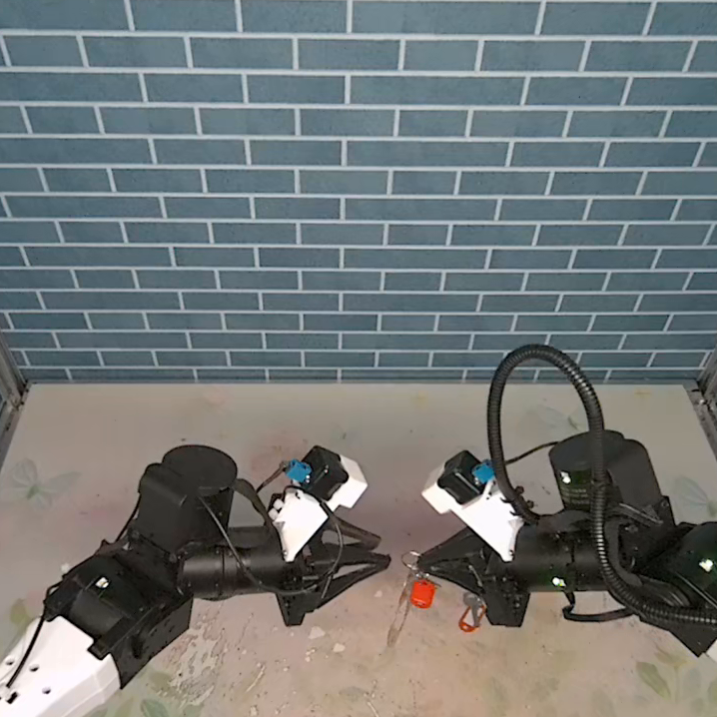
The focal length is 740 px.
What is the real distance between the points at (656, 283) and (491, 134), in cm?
37.2
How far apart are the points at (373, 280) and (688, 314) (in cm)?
50.5
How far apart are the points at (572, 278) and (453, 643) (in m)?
0.571
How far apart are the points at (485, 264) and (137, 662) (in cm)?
79.5
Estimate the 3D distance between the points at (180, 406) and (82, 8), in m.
0.577
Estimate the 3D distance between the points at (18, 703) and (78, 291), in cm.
79.6
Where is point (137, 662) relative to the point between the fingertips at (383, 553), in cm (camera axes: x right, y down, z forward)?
-18.7, 5.9, -13.6
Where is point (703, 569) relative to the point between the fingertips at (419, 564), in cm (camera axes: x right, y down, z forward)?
17.0, -2.7, -19.7
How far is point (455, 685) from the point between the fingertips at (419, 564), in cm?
29.2
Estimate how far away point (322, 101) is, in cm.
90.3
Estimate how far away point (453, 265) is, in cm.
109.0
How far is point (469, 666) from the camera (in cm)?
92.4
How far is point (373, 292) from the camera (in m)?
1.134
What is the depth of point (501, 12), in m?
0.824
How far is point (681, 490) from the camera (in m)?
1.119
